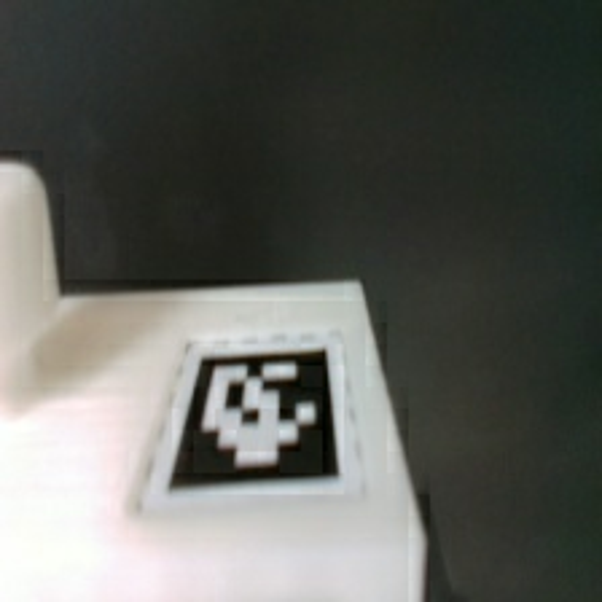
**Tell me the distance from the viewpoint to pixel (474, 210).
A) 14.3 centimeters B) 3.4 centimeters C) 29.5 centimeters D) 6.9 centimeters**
A)

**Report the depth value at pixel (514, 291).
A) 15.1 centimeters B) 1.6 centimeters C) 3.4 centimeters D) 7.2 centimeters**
A)

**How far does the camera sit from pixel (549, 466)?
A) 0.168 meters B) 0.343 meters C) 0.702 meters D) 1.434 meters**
A)

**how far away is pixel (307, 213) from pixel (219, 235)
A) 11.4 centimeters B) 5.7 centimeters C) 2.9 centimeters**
C)

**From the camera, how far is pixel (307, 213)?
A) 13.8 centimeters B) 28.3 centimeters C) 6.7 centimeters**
A)

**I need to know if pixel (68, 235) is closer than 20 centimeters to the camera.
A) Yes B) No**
A)

